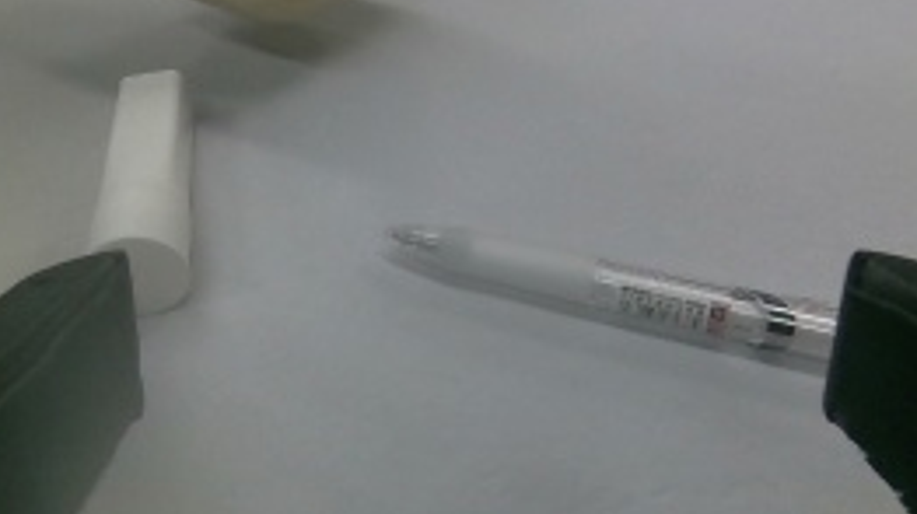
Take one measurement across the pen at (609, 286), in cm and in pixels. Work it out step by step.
Physical span ≈ 1.4 cm
Edges: (603, 322), (614, 264)
Span in the image = sqrt((614 - 603)^2 + (322 - 264)^2) = 59 px
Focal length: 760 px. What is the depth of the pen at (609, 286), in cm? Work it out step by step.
Distance = focal length * physical span / span in the image = 760 * 1.4 / 59 = 18.0 cm
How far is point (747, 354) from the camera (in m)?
0.165
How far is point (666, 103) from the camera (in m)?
0.243
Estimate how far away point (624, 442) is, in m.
0.151
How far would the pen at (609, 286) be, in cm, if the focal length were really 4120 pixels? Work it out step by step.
Distance = focal length * physical span / span in the image = 4120 * 1.4 / 59 = 97.8 cm
